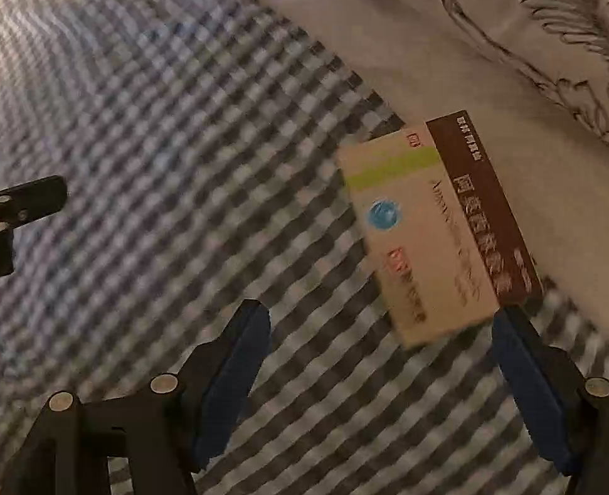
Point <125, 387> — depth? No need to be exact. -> Approximately 22 centimetres
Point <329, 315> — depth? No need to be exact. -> Approximately 20 centimetres
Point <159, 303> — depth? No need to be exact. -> Approximately 22 centimetres
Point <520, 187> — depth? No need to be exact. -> Approximately 18 centimetres
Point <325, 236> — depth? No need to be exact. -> Approximately 20 centimetres
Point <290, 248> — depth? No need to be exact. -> Approximately 21 centimetres
